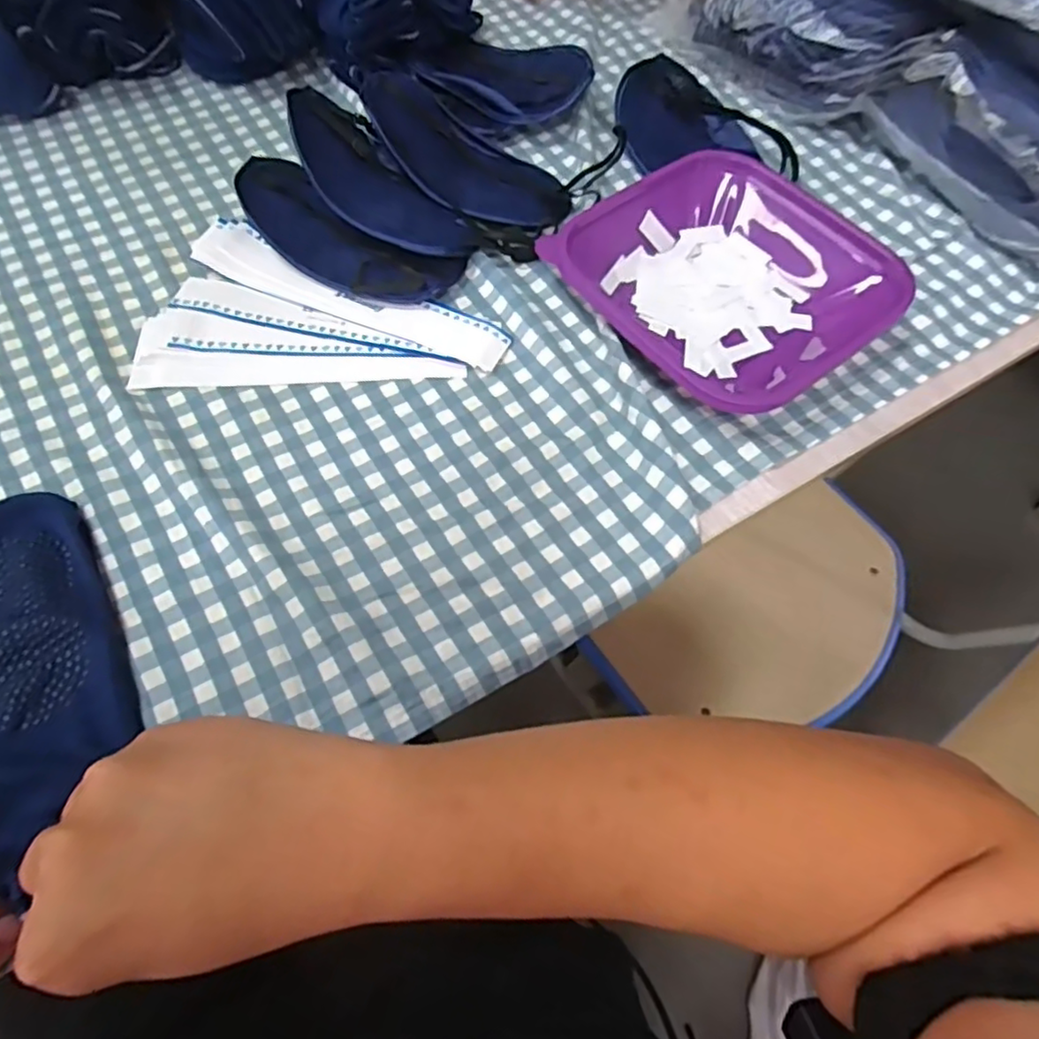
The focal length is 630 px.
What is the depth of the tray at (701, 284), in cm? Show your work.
Endpoints: (636, 181), (838, 366)
True size ≈ 18.2 cm
Apparent size = √((838 - 636)² + (366 - 181)²) = 274 px
Distance from the camera = focal length × true size / apparent size = 630 × 18.2 / 274 = 41.8 cm
